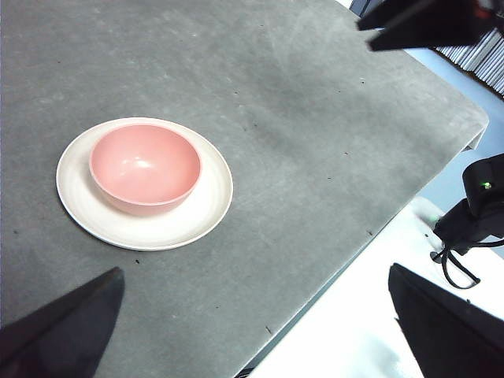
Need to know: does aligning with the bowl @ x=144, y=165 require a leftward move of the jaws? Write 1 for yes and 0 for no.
1
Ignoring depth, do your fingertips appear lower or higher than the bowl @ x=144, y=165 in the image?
lower
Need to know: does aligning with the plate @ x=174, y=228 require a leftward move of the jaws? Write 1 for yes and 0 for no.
1
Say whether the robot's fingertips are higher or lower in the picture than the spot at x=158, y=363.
higher
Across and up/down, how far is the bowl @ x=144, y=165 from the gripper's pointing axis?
149 millimetres to the left and 64 millimetres down
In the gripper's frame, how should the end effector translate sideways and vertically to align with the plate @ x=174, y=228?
100 millimetres to the left and 121 millimetres down
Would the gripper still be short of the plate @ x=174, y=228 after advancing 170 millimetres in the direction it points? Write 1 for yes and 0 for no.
1
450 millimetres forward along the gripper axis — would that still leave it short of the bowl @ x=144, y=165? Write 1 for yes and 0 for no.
0
